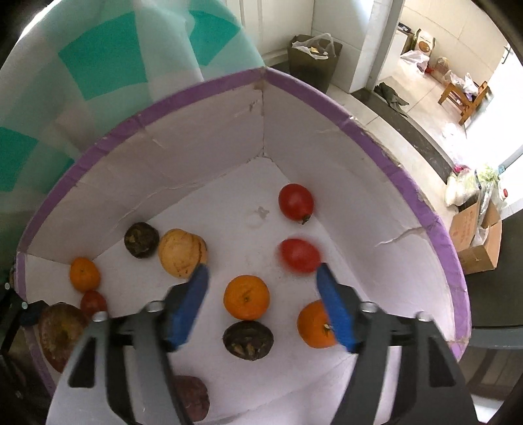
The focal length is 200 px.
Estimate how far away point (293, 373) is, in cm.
15.1
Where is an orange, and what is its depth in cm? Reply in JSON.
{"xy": [245, 297], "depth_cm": 15.1}
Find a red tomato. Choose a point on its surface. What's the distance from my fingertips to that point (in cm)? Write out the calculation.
Where the fingertips would meet: pixel (264, 272), depth ≈ 12.9 cm
Red tomato: pixel (295, 199), depth ≈ 18.3 cm
Ahead = object depth − fingertip depth = 18.3 − 12.9 = 5.4 cm
Right of the fingertips ≈ 2.8 cm
Down from the fingertips ≈ -5.2 cm
Total distance = √(ahead² + right² + down²) = √(5.4² + 2.8² + (-5.2)²) = 8.0 cm
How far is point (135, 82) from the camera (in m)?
0.094
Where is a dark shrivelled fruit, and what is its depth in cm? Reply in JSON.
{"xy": [247, 340], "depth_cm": 14.4}
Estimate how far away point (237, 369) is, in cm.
15.5
